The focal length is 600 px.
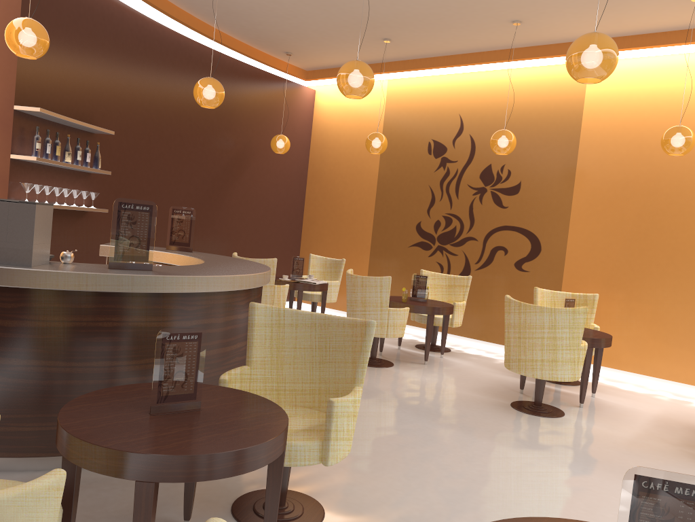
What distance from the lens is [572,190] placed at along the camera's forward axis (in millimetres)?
7711

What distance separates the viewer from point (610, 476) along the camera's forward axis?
159 inches

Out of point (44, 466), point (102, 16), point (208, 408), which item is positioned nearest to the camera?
point (208, 408)

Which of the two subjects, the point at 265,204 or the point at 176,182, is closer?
the point at 176,182

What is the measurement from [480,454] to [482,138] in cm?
537

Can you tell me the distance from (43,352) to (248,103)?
6.72 meters

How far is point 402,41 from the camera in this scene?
7.95 meters

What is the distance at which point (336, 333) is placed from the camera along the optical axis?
3308mm

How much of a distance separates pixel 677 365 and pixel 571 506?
425cm

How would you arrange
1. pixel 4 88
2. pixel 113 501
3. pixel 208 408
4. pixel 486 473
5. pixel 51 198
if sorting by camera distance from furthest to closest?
1. pixel 51 198
2. pixel 4 88
3. pixel 486 473
4. pixel 113 501
5. pixel 208 408

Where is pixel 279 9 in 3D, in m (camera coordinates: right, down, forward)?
(-0.81, -3.02, 7.22)

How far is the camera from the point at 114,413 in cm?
230

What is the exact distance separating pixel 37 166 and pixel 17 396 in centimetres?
348

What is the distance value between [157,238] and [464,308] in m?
4.16

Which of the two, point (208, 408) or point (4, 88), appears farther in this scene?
point (4, 88)

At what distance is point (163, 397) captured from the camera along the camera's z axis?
2360mm

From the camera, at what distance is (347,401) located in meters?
2.84

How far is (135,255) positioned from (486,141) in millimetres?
6089

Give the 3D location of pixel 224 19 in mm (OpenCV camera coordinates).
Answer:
(-1598, -3130, 7808)

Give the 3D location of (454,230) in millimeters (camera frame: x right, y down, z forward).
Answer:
(1553, -439, 8743)

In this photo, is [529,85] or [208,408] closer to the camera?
[208,408]

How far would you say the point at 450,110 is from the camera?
28.9 ft

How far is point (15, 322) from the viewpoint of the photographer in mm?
3134
